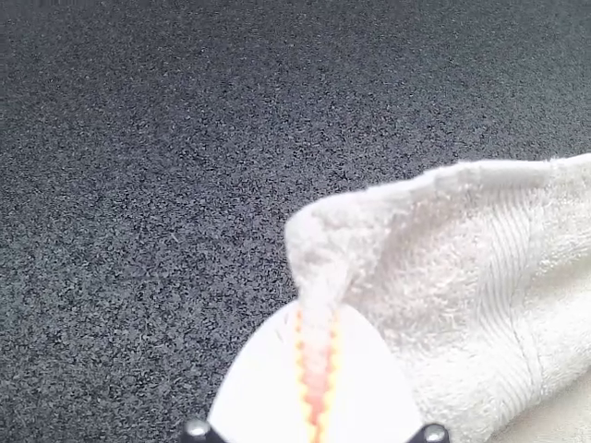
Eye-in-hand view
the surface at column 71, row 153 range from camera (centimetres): 24.0
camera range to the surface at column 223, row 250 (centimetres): 22.9
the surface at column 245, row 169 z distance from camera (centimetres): 25.4
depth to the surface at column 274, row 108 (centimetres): 27.8
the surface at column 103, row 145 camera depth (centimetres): 24.6
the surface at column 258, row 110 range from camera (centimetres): 27.6
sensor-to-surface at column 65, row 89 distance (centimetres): 26.2
